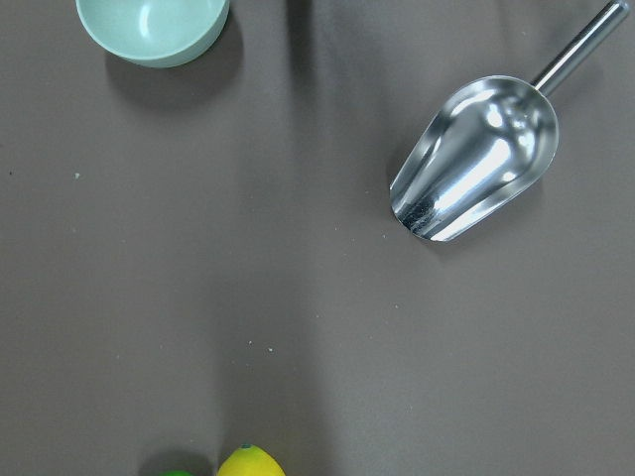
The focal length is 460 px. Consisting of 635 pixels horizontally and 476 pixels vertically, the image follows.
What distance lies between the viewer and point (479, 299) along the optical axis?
0.40 m

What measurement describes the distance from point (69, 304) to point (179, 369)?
0.12 meters

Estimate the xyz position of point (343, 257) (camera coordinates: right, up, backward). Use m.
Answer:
(0.022, -0.019, -0.410)

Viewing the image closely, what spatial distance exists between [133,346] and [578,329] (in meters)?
0.39

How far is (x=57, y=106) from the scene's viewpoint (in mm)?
445

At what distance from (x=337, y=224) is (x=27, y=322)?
30.5cm

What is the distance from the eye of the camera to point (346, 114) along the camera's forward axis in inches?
16.57

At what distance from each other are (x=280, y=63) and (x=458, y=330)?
292 mm

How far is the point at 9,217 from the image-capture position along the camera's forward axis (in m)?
0.44

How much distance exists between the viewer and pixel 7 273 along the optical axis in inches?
17.09

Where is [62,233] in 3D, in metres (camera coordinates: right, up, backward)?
(-0.243, 0.003, -0.433)

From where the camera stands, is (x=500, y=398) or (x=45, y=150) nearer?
(x=500, y=398)

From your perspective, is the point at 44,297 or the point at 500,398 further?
the point at 44,297

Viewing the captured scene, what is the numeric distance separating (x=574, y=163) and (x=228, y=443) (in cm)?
39.1

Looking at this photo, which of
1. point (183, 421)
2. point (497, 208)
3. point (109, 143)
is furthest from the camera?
point (109, 143)

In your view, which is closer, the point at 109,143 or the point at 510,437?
the point at 510,437

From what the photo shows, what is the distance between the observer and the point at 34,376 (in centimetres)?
42.4

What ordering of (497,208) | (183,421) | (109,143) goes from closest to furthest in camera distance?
1. (497,208)
2. (183,421)
3. (109,143)

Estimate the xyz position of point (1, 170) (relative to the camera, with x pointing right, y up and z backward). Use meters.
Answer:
(-0.308, 0.065, -0.444)

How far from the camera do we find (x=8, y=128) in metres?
0.45

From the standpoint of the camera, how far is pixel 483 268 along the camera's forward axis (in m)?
0.40

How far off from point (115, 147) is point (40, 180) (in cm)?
8.1

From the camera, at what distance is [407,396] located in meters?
0.40
